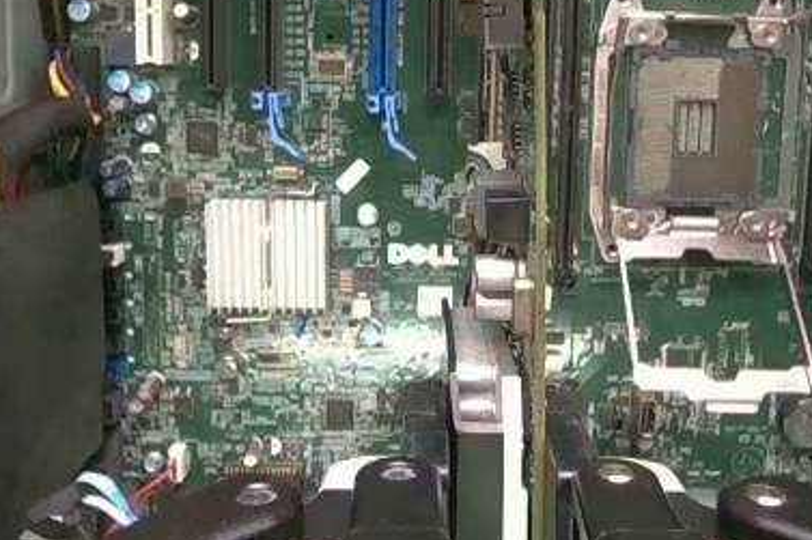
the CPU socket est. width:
0.08m.
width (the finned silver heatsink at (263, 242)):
0.04m.
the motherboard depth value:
0.31m.
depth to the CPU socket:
0.31m.
